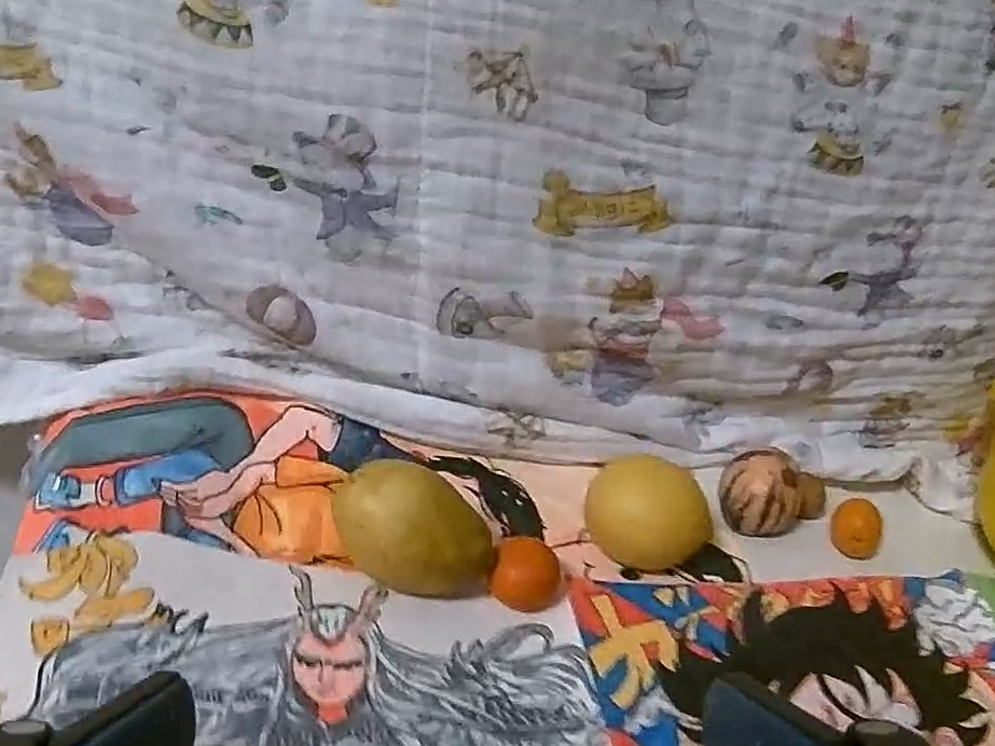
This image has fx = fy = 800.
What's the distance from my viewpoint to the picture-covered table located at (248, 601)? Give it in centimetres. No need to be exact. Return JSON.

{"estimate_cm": 33}

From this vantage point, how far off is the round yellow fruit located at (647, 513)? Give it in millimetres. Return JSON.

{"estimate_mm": 372}

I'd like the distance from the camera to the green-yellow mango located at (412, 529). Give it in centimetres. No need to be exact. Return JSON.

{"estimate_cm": 33}

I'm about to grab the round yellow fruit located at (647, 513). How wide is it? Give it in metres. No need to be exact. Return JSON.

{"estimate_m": 0.06}

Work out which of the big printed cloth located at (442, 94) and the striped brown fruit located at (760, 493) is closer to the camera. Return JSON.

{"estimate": "big printed cloth"}

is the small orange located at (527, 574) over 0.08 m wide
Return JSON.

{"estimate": false}

